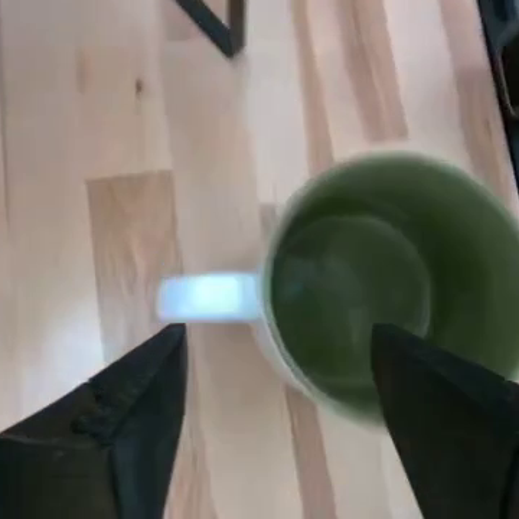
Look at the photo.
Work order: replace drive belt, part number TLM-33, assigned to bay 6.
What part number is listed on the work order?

The part number is TLM-33.

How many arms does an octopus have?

An octopus has eight arms.

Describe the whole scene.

A mug with a green interior sits on a light wooden surface made of joined strips, with its pale handle pointing left. Two dark gripper fingers reach in from the bottom of the view. Parts of other dark objects show at the top and in the upper right corner.

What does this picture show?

It shows a mug with a green inside and a pale handle, seen from above on a wooden surface between two dark gripper fingers.

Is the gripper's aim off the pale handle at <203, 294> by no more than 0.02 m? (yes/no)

no

